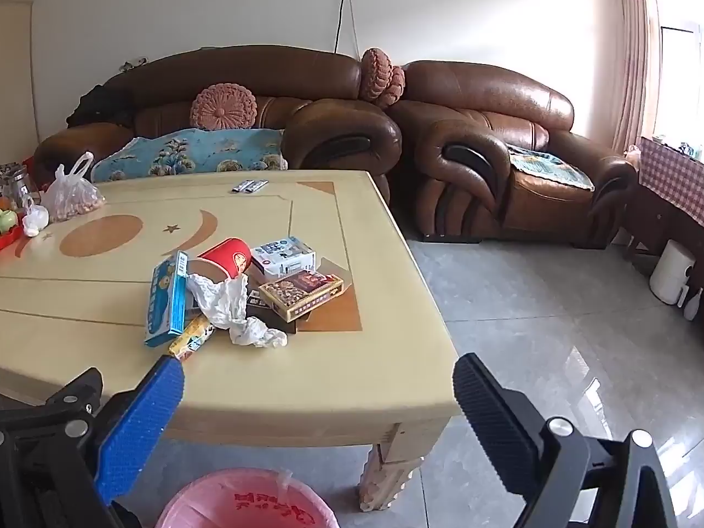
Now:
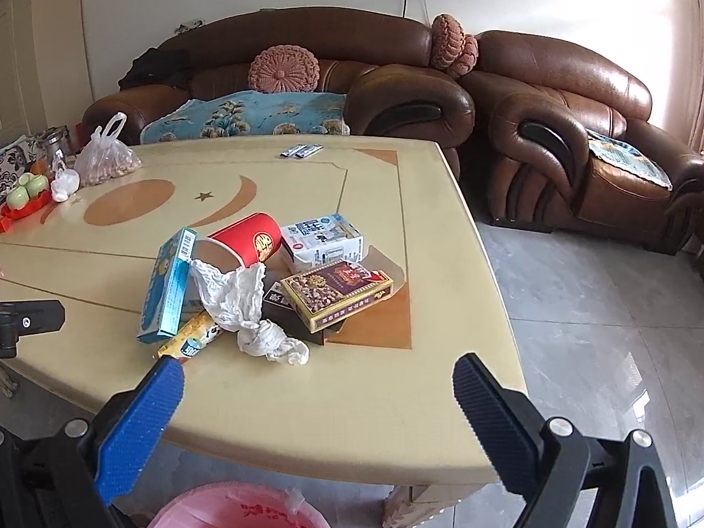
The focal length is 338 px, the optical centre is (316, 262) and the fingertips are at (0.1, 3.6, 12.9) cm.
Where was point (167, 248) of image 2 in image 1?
[164, 268]
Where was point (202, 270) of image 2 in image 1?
[199, 281]
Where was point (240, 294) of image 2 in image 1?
[229, 299]
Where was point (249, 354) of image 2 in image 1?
[240, 344]
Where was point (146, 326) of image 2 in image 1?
[154, 330]
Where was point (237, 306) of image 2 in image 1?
[227, 308]
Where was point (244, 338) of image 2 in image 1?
[236, 332]
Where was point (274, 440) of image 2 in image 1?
[267, 404]
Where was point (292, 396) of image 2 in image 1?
[276, 371]
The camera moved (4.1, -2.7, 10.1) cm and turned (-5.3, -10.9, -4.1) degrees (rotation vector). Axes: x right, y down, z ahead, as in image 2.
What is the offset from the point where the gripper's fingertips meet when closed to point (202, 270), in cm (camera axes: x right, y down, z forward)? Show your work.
In image 1: (199, 281)
Lens distortion: small
Corrected for the turn = (199, 281) rotated by (5.3, 10.9, 4.1) degrees = (267, 244)
Disparity in x = 267 - 202 = 65 px
Pixels from centre = 267 - 316 = -49 px
Depth = (focal length * move right - pixels from centre * move ahead) / disparity = (338 * 4.1 - (-49) * 10.1) / 65 = (1385.8 - (-494.9)) / 65 = 1880.7 / 65 = 28.9 cm
Right of the camera: about -10.2 cm
Down from the camera: about 0.7 cm
From the fingertips = (right, down, depth) - fingertips = (-10.2, 0.7, 28.9) - (0.1, 3.6, 12.9) = (-10.3, -2.9, 16.0) cm
Would the fingertips close on that exact spot? no
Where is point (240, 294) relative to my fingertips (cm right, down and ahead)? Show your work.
In image 1: (229, 299)
Lens distortion: small
Corrected for the turn = (229, 299) rotated by (5.3, 10.9, 4.1) degrees = (294, 263)
Disparity in x = 294 - 240 = 54 px
Pixels from centre = 294 - 316 = -22 px
Depth = (focal length * move right - pixels from centre * move ahead) / disparity = (338 * 4.1 - (-22) * 10.1) / 54 = (1385.8 - (-222.2)) / 54 = 1608 / 54 = 29.8 cm
Right of the camera: about -6.9 cm
Down from the camera: about 2.9 cm
From the fingertips = (right, down, depth) - fingertips = (-6.9, 2.9, 29.8) - (0.1, 3.6, 12.9) = (-7.0, -0.7, 16.9) cm
Would the fingertips close on that exact spot? no
